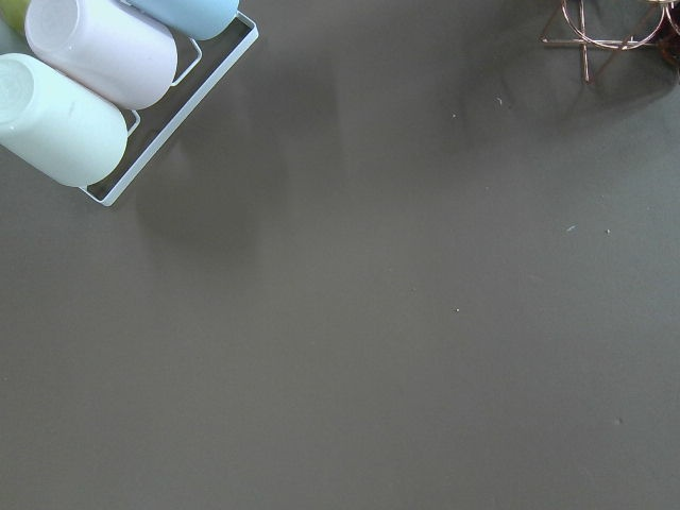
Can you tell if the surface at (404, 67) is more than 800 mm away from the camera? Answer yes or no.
No.
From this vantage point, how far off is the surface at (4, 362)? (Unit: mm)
446 mm.
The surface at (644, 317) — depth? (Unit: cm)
43.0 cm.
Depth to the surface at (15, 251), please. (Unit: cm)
46.4 cm.
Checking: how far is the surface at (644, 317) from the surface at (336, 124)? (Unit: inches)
12.8 in.
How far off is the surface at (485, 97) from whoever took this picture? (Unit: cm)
47.2 cm.
